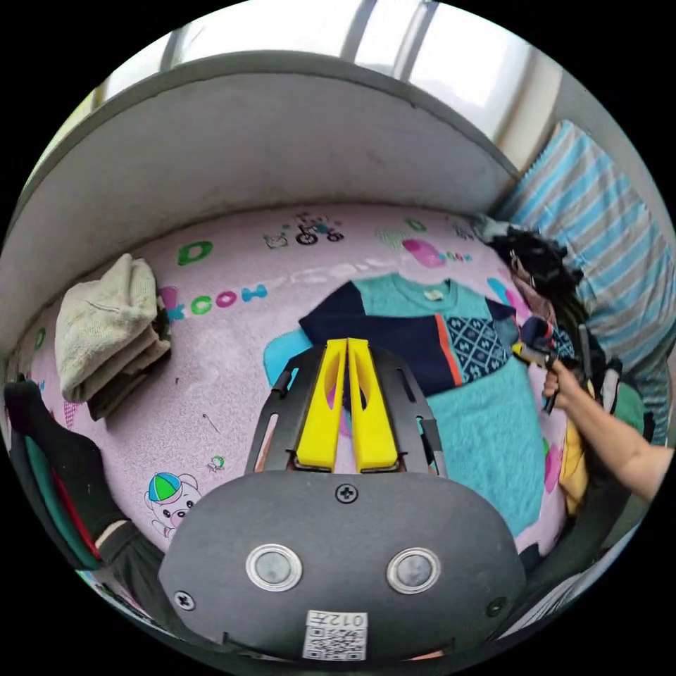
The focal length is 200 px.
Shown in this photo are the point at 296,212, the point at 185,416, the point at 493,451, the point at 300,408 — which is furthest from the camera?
the point at 296,212

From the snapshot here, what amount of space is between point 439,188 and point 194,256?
40.29 inches

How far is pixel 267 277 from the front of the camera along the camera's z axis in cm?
38.8

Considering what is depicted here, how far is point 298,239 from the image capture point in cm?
46.7

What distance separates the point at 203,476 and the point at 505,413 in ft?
1.908

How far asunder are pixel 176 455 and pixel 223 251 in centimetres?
43.8

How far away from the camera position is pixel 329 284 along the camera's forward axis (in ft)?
1.341

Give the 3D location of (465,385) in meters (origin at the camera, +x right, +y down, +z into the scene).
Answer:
(0.251, 0.083, 0.348)

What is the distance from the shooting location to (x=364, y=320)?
358 mm

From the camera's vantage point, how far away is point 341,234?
513mm

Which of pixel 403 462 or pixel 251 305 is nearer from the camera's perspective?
pixel 403 462

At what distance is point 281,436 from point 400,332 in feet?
1.097

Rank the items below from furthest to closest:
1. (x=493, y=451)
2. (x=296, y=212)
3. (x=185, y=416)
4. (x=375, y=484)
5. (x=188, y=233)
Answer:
(x=296, y=212)
(x=188, y=233)
(x=493, y=451)
(x=185, y=416)
(x=375, y=484)

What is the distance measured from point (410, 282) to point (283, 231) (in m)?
0.362

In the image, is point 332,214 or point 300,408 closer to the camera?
point 300,408

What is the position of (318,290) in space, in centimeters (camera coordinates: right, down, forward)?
(-4.4, -11.0, 39.5)

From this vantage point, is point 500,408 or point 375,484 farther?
point 500,408

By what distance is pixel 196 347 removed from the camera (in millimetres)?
289

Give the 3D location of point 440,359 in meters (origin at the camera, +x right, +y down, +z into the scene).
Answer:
(0.196, 0.030, 0.359)

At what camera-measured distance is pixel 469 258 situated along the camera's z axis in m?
0.633

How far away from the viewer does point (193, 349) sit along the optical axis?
0.940ft

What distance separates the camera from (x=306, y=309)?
36.7cm

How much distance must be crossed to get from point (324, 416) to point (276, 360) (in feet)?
0.826
